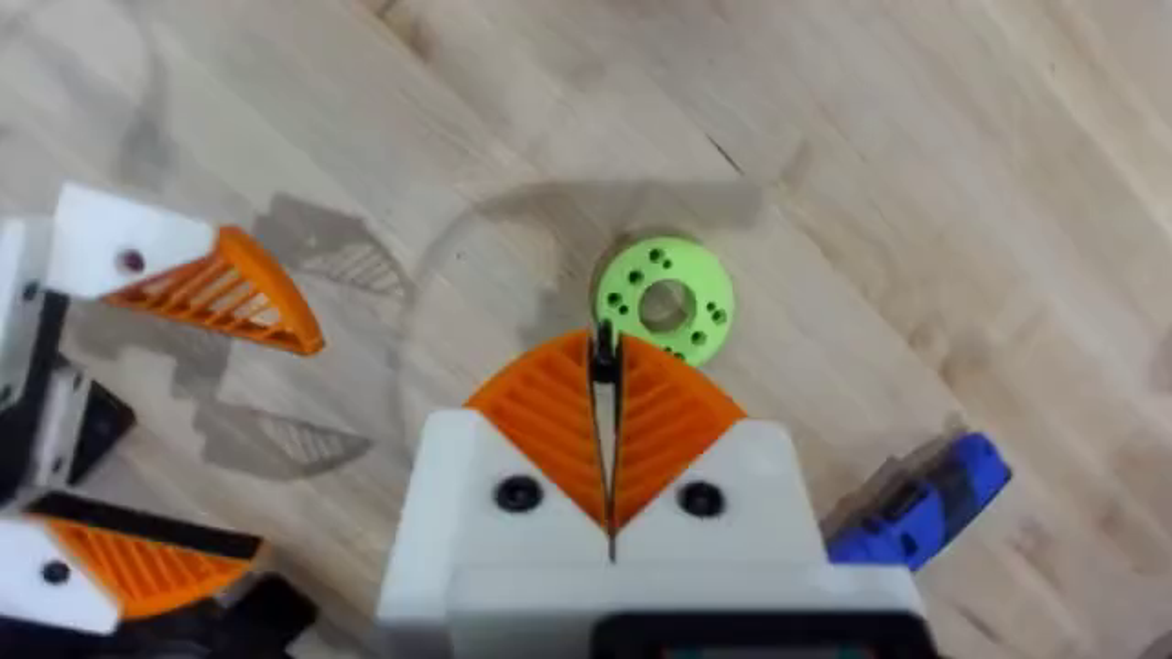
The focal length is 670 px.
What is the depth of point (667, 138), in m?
0.43
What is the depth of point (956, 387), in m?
0.48
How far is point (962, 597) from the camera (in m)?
0.51
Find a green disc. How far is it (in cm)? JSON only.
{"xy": [663, 302], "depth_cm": 44.4}
